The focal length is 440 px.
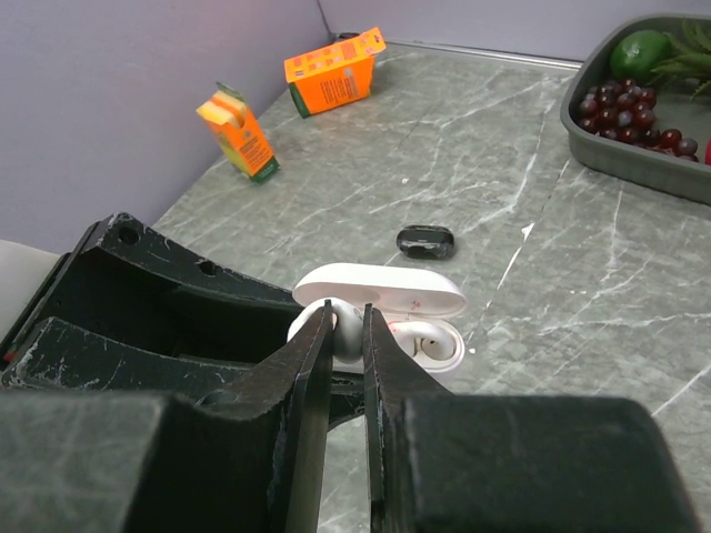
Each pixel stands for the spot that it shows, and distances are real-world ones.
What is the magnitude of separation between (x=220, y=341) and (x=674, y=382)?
391 mm

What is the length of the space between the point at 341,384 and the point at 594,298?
1.217 ft

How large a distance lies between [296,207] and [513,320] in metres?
0.332

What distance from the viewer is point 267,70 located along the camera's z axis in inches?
31.29

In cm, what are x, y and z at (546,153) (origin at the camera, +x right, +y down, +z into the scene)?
(23.4, -14.2, 55.9)

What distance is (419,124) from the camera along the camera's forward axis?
2.134 ft

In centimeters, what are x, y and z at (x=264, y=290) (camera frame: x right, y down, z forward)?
(-4.0, 1.1, 17.8)

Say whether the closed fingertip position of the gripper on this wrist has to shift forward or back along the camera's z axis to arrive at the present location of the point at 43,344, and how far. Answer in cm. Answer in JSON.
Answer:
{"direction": "back", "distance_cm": 2.0}

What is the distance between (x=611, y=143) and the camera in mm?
463

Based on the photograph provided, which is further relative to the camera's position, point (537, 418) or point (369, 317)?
point (369, 317)

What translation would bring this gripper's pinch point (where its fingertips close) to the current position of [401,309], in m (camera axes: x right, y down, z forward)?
(0.020, -0.001, 0.019)

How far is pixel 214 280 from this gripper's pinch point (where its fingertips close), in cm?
6.2

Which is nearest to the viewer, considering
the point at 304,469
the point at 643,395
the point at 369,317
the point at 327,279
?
the point at 304,469

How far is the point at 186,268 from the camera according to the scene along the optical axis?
17.3cm

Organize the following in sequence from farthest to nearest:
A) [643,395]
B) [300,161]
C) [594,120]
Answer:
[300,161] → [594,120] → [643,395]

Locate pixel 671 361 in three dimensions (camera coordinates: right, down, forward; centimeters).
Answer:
(27.7, 8.8, 38.9)

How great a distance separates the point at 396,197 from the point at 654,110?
13.53 inches

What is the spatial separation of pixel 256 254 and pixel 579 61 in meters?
0.559

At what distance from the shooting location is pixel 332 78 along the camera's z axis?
681mm

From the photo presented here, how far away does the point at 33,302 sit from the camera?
0.498ft

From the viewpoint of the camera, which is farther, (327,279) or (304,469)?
(327,279)

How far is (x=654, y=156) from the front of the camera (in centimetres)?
44.1

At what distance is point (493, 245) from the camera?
0.502 meters

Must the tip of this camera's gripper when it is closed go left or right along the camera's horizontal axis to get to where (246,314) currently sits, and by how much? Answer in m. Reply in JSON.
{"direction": "left", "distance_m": 0.043}

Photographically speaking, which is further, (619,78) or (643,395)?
(619,78)

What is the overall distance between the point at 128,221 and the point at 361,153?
507mm

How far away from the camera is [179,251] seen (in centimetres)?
17.6
